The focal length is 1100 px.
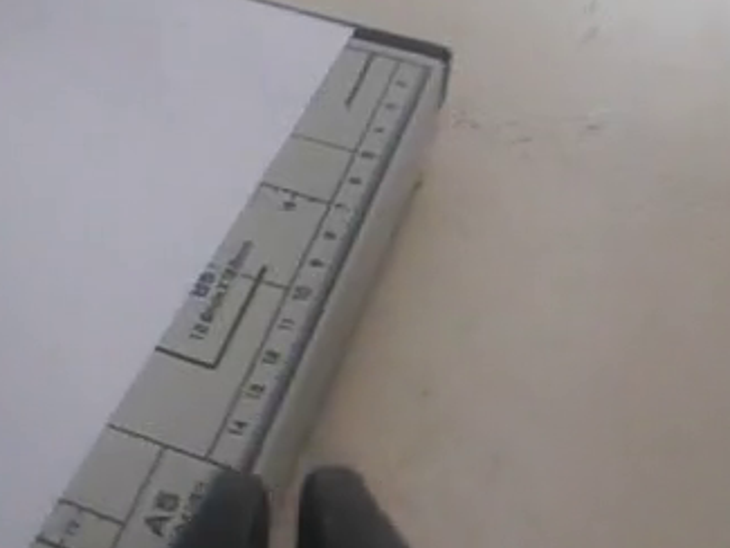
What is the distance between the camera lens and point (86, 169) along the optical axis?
0.30 metres

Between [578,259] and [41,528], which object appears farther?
[578,259]

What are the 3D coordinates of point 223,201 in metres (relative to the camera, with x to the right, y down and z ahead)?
(-0.037, -0.019, 0.290)

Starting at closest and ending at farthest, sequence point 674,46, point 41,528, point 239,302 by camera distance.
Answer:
point 41,528, point 239,302, point 674,46

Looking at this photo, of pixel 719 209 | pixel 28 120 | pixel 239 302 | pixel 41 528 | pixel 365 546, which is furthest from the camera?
pixel 719 209

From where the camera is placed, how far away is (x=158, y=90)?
0.32m

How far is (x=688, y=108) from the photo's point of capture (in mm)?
360

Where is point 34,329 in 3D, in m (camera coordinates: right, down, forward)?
(-0.080, 0.013, 0.263)

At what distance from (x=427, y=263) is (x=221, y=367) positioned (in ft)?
0.29

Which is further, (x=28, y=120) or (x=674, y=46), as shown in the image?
(x=674, y=46)

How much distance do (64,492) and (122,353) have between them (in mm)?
38

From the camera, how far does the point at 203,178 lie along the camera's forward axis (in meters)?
0.29

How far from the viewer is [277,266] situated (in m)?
0.28

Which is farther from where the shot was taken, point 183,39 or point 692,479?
point 183,39

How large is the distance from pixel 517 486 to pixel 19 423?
0.401 ft

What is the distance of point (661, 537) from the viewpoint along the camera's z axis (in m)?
0.27

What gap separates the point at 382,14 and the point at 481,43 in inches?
1.45

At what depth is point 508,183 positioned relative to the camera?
1.121 feet

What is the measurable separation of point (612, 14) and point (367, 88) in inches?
4.57

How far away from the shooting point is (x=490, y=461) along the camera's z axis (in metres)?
0.28

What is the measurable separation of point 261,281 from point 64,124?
0.269 ft

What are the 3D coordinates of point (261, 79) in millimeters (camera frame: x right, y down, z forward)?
(-30, -56, 319)

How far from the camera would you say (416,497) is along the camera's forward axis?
0.28m
